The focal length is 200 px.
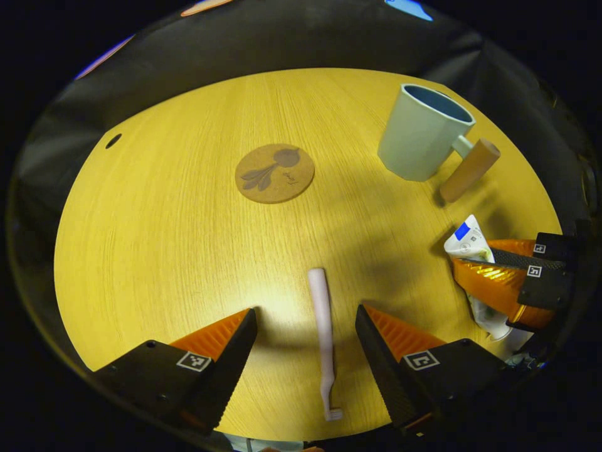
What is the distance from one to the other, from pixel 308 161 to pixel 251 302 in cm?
16.3

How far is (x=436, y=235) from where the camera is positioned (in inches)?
6.49

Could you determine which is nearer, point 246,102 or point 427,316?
point 427,316

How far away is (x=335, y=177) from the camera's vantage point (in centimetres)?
19.2

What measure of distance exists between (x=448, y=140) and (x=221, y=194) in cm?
22.3

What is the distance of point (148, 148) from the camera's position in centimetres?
24.1

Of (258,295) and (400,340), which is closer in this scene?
(400,340)

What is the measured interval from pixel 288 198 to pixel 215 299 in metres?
0.12

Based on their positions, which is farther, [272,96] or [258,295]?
[272,96]

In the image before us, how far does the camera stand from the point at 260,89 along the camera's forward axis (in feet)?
0.94

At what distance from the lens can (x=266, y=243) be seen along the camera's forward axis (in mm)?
169

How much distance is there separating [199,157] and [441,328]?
1.122 feet

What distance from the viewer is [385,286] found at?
0.15 m

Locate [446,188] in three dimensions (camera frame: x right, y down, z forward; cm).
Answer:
(13.6, -4.1, 14.9)

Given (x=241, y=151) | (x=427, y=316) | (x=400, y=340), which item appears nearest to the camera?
(x=400, y=340)

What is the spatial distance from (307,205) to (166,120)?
0.36 meters

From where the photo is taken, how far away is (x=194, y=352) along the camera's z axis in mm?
72

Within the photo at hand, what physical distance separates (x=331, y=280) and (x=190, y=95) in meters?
0.51

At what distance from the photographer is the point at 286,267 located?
0.16 m

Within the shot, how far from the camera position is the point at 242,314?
12.8cm

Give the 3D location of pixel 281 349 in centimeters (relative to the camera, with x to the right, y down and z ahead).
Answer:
(-1.7, 11.3, 13.3)

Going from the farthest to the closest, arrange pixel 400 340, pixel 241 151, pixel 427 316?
pixel 241 151
pixel 427 316
pixel 400 340

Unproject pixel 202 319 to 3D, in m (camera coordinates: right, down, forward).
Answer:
(-0.087, 0.093, 0.143)
